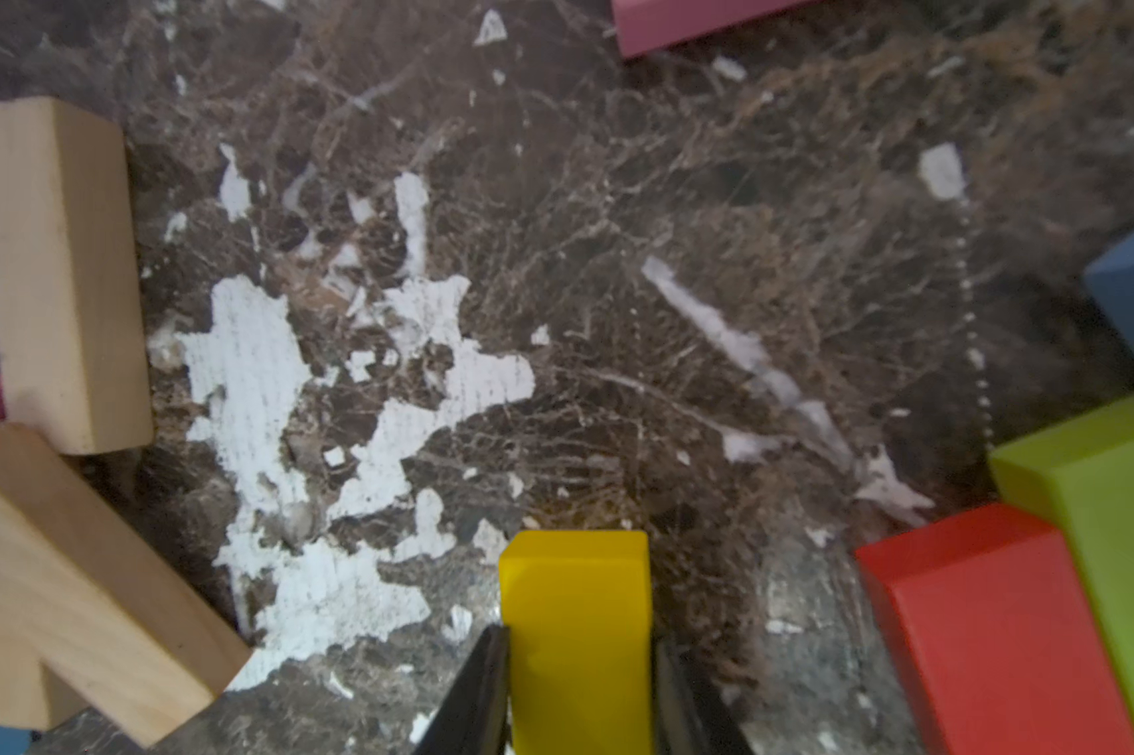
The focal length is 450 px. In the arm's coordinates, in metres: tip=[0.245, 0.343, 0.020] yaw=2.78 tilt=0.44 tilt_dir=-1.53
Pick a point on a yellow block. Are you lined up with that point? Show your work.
Yellow block: at (577, 584)
Spot straight below the gripper: (581, 652)
Gap right in the picture ≈ 0.001 m
Gap up in the picture ≈ 0.020 m
Picture right, in the arm's axes = (cos(yaw), sin(yaw)) = (cos(2.78), sin(2.78)) = (-0.935, 0.354)
Picture up, in the arm's axes = (-sin(yaw), cos(yaw)) = (-0.354, -0.935)
Move = gap right × picture right + gap up × picture up = 0.001 × (-0.935, 0.354) + 0.020 × (-0.354, -0.935) = (-0.008, -0.018) m
New position = tip + move = (0.245, 0.343) + (-0.008, -0.018) = (0.237, 0.325) m
Length of the move = √((-0.008)² + (-0.018)²) = 0.01970 m
Lined up (within 0.02 m)? 0.01970 < 0.02, so yes
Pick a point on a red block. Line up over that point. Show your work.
Red block: at (980, 654)
Spot straight below the gripper: (581, 652)
Gap right in the picture ≈ 0.072 m
Gap up in the picture ≈ 0.010 m
Picture right, in the arm's axes = (cos(yaw), sin(yaw)) = (cos(2.78), sin(2.78)) = (-0.935, 0.354)
Picture up, in the arm's axes = (-sin(yaw), cos(yaw)) = (-0.354, -0.935)
Move = gap right × picture right + gap up × picture up = 0.072 × (-0.935, 0.354) + 0.010 × (-0.354, -0.935) = (-0.071, 0.016) m
New position = tip + move = (0.245, 0.343) + (-0.071, 0.016) = (0.174, 0.359) m
Length of the move = √((-0.071)² + 0.016²) = 0.073 m
Lined up before the move (within 0.02 m)? 0.073 ≥ 0.02, so no
